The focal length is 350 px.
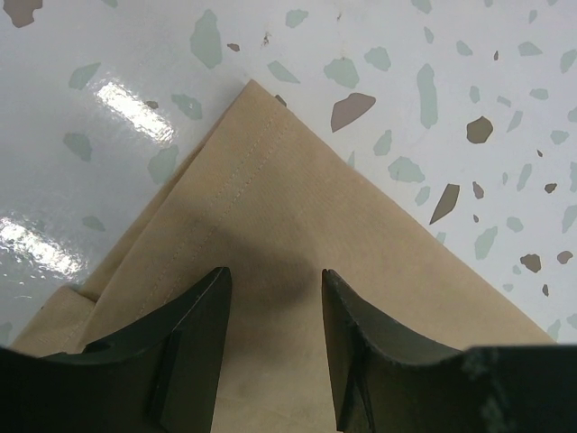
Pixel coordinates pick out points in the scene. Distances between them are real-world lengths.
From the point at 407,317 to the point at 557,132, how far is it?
0.148 m

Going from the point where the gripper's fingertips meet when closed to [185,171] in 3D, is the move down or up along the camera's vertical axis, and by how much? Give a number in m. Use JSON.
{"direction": "up", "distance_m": 0.044}

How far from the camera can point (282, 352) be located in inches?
6.51

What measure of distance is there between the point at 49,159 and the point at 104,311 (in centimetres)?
6.2

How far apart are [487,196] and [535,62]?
0.274 ft

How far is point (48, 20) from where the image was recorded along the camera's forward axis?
0.126 m

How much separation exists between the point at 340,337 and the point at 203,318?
0.039 m

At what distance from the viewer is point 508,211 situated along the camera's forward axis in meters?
0.205

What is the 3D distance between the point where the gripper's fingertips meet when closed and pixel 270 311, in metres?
0.022

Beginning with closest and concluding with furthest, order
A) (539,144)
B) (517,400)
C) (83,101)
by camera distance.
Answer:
(517,400), (83,101), (539,144)

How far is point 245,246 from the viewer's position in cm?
15.4

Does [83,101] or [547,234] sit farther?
[547,234]

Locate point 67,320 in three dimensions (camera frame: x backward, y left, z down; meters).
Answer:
(-0.133, 0.087, 0.039)

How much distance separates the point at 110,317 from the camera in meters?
0.138

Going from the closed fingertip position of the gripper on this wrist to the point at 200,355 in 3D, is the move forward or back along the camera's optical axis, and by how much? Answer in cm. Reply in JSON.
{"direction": "back", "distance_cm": 5.1}

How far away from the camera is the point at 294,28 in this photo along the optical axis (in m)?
0.155

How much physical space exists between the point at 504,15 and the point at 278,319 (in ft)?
0.665

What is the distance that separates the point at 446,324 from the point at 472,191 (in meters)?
0.076

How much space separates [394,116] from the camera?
0.573 feet

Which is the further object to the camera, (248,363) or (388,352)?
(248,363)

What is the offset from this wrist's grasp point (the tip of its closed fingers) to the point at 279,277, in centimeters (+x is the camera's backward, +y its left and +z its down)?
(-1.2, -0.2, 0.2)

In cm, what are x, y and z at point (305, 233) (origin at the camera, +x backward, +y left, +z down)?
(-16.3, -0.5, 0.6)

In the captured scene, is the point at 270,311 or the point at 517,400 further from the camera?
the point at 270,311

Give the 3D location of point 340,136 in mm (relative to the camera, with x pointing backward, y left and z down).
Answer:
(-167, -22, -39)

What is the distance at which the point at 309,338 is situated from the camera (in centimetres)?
17.0

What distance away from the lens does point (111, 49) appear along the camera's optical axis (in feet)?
0.437

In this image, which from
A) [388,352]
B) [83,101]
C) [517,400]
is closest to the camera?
[517,400]
